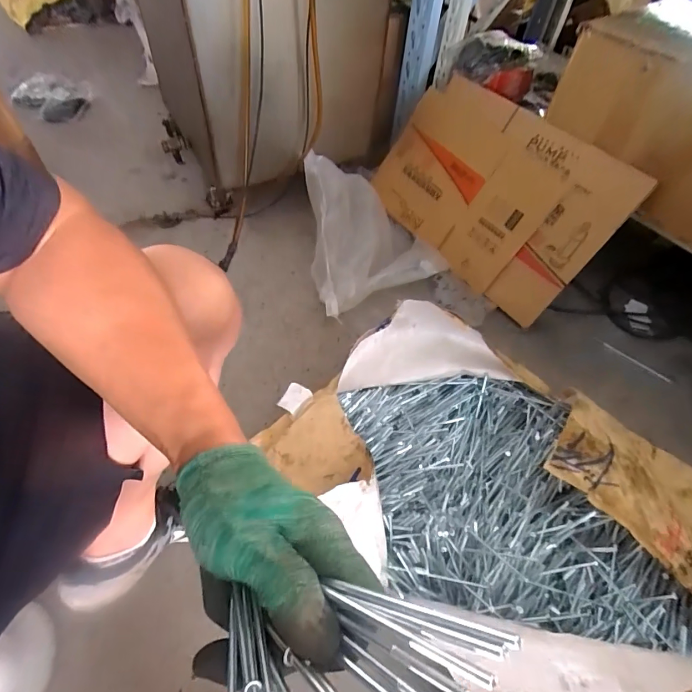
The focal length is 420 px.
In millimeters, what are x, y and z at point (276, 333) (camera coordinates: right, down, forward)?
(-170, -30, 1027)

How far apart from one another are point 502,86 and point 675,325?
75.7 centimetres

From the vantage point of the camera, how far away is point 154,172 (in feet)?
4.75

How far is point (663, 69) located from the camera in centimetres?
72.6

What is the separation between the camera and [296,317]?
40.34 inches

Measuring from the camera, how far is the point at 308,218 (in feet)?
4.53

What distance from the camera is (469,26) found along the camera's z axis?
1126 millimetres

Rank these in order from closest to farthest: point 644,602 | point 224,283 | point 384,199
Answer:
point 224,283 → point 644,602 → point 384,199

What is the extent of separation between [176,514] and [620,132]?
105.0 centimetres

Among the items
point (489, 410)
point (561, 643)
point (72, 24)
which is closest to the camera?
point (561, 643)

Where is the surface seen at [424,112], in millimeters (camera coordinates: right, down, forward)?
(220, -656, 1177)

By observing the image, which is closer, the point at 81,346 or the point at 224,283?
the point at 81,346

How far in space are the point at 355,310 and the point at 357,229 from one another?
20.1cm

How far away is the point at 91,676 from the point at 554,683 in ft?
2.04

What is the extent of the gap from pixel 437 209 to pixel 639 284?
1.958 feet

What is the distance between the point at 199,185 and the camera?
124.3 centimetres

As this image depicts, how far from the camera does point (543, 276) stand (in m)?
0.96

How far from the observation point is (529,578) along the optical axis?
591mm

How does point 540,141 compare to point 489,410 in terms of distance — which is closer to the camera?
point 489,410

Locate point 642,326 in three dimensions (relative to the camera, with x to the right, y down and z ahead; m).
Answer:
(0.741, -0.048, 1.046)

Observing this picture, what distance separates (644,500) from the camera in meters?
0.56

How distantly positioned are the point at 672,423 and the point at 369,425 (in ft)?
2.32

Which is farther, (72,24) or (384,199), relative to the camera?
(72,24)
